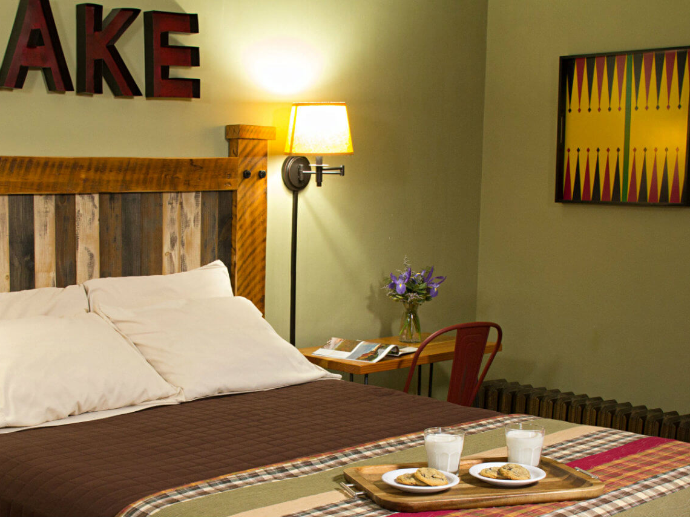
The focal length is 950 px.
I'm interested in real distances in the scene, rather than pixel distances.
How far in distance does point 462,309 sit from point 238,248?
1.54 metres

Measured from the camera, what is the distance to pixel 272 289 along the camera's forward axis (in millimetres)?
3997

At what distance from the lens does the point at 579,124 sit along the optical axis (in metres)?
4.47

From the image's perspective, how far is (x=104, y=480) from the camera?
84.2 inches

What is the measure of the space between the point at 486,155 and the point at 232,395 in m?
2.28

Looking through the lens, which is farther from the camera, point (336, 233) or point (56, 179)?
point (336, 233)

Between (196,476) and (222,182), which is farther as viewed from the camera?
(222,182)

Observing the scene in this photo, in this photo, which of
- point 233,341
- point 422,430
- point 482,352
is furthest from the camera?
point 482,352

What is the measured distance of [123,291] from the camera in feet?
10.7

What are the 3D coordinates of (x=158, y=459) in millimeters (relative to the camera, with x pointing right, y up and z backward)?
(-459, -496, -2314)

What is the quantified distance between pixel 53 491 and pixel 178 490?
31 cm

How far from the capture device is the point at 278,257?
13.1 feet

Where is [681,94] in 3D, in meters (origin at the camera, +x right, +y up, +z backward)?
(1.42, 0.70, -4.11)

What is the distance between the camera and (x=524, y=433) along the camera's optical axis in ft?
7.13

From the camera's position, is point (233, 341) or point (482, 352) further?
point (482, 352)

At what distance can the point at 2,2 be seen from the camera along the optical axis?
304cm

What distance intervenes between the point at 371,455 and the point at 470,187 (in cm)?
262

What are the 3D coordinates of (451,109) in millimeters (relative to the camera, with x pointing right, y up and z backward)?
(519, 726, -4674)

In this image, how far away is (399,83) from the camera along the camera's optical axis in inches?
175

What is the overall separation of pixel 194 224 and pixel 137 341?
28.2 inches

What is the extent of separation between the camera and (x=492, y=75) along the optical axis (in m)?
4.79

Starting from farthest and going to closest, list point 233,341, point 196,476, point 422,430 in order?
point 233,341, point 422,430, point 196,476

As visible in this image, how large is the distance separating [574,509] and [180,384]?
138 cm
